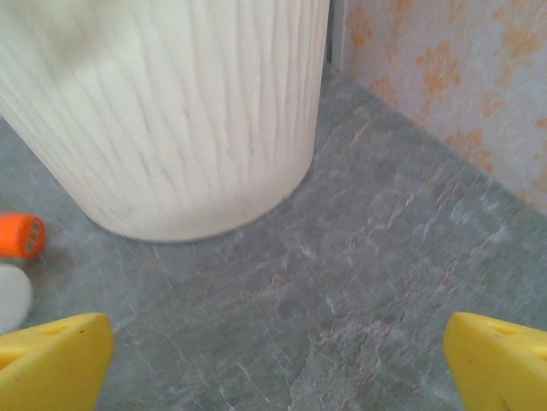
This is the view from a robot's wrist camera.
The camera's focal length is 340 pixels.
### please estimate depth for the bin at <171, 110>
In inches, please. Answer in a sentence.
I'd estimate 6.2 inches.

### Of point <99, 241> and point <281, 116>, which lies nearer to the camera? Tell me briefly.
Point <281, 116>, by the look of it.

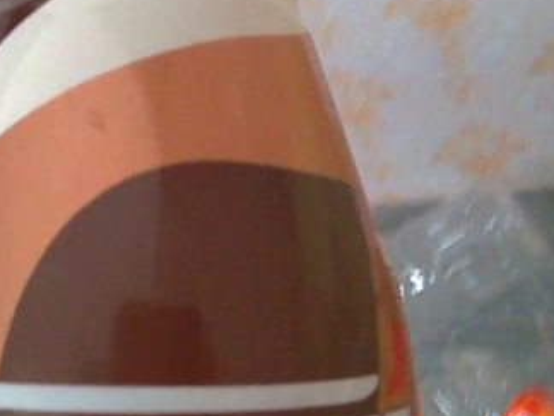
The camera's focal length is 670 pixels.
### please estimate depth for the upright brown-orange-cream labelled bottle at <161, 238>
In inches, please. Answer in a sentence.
I'd estimate 2.2 inches.

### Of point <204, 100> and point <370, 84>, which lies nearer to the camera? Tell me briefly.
Point <204, 100>, by the look of it.

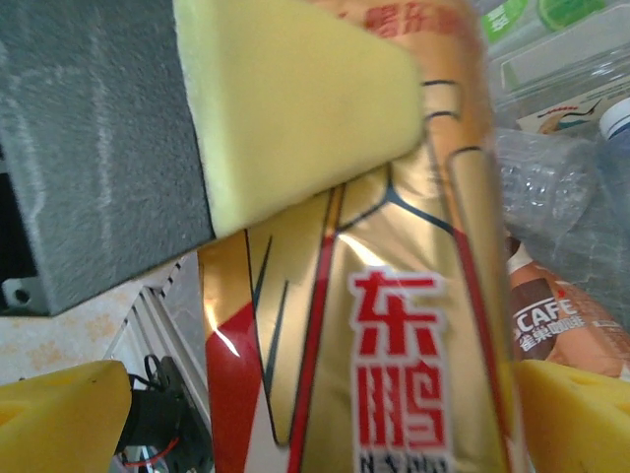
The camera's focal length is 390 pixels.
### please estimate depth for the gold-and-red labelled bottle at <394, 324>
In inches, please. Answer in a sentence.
I'd estimate 2.5 inches.

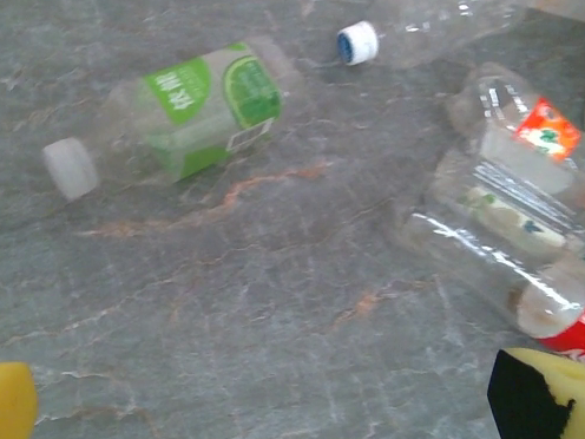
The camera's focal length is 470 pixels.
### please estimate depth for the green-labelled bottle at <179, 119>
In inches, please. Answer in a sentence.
I'd estimate 10.0 inches.

